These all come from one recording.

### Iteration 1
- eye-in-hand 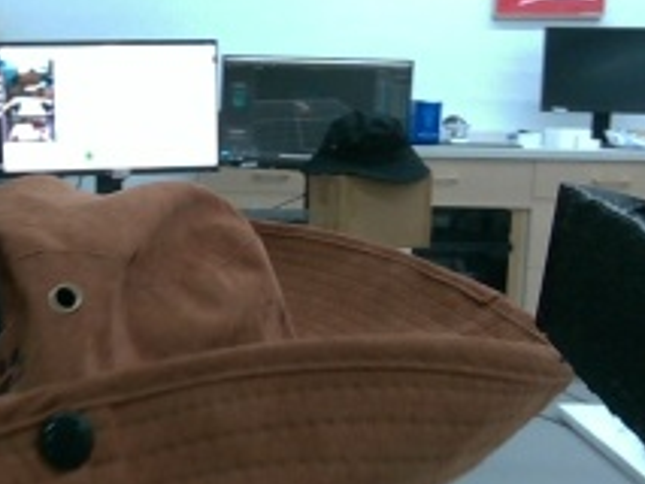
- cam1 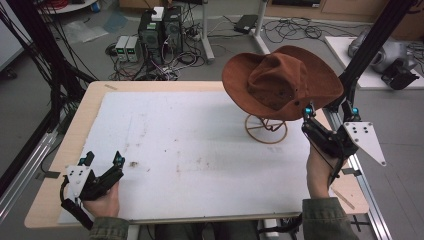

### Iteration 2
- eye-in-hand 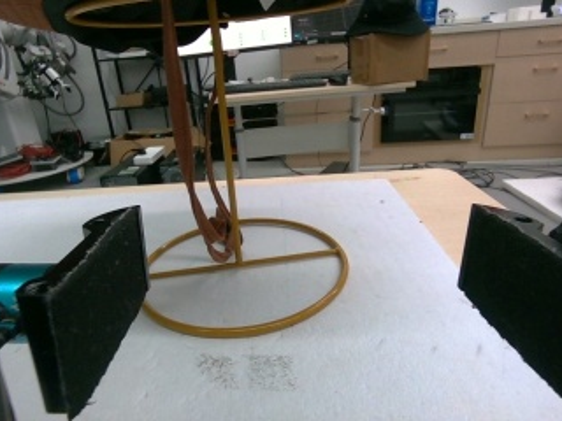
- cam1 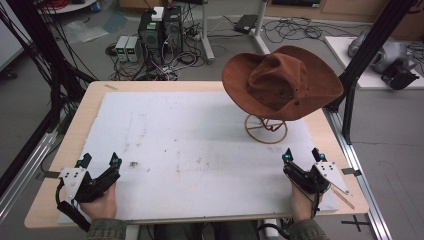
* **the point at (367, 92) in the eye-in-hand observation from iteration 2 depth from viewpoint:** 1.46 m
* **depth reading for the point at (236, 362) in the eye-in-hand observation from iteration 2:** 0.22 m
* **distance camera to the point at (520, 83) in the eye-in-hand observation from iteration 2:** 2.50 m
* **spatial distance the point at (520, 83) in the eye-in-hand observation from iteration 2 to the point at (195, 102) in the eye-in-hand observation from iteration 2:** 2.36 m
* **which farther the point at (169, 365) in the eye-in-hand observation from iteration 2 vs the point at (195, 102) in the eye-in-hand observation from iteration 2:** The point at (195, 102) in the eye-in-hand observation from iteration 2
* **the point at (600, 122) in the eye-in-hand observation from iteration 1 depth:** 3.20 m
